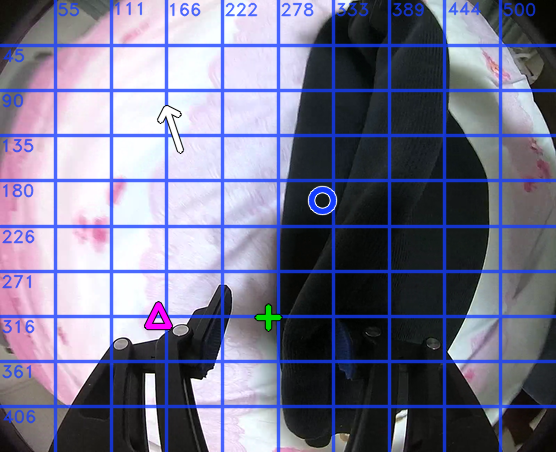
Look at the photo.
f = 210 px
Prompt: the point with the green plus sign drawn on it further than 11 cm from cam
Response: yes

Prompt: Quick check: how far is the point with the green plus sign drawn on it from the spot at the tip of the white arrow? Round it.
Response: approx. 32 cm

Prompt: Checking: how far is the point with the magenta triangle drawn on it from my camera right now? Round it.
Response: approx. 24 cm

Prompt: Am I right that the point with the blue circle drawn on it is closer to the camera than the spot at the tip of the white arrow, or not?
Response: yes

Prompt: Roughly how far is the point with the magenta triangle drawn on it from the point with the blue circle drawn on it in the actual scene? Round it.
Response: approx. 25 cm

